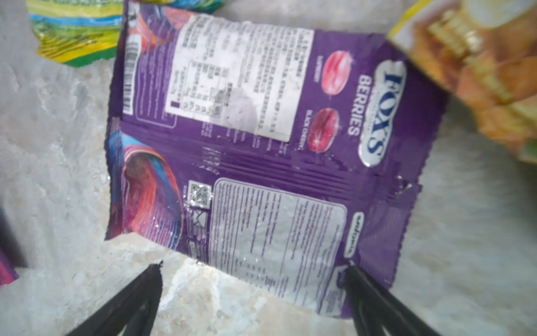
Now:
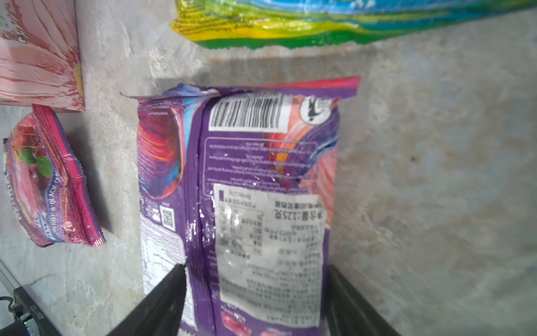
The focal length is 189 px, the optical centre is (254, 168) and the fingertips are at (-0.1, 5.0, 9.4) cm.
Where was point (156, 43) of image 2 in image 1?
[40, 74]
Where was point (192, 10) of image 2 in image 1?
[49, 38]
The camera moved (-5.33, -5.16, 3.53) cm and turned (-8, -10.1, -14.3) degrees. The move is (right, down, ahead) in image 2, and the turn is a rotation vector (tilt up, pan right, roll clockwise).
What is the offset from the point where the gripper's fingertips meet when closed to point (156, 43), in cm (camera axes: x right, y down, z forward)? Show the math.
In image 1: (40, 74)
Lens distortion: small
Without the rotation = (40, 74) rotated by (8, 10.1, 14.3) degrees = (118, 12)
Parallax in x = 118 - 156 = -38 px
Pixels from centre = 118 - 254 = -136 px
Depth = (focal length * move right - pixels from centre * move ahead) / parallax = (189 * (-5.33) - (-136) * 3.53) / (-38) = (-1007.37 - (-480.08)) / (-38) = -527.29 / (-38) = 13.9 cm
Right of the camera ~ -7.2 cm
Down from the camera ~ -8.7 cm
Offset = (right, down, depth) - fingertips = (-7.2, -8.7, 13.9) - (-0.1, 5.0, 9.4) = (-7.1, -13.7, 4.5) cm
Between the fingers? no
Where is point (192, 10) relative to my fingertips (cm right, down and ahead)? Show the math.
In image 1: (49, 38)
Lens distortion: small
Without the rotation = (49, 38) rotated by (8, 10.1, 14.3) degrees = (129, -25)
Parallax in x = 129 - 192 = -63 px
Pixels from centre = 129 - 254 = -125 px
Depth = (focal length * move right - pixels from centre * move ahead) / parallax = (189 * (-5.33) - (-125) * 3.53) / (-63) = (-1007.37 - (-441.25)) / (-63) = -566.12 / (-63) = 9.0 cm
Right of the camera ~ -3.0 cm
Down from the camera ~ -7.1 cm
Offset = (right, down, depth) - fingertips = (-3.0, -7.1, 9.0) - (-0.1, 5.0, 9.4) = (-2.9, -12.1, -0.4) cm
Between the fingers? no
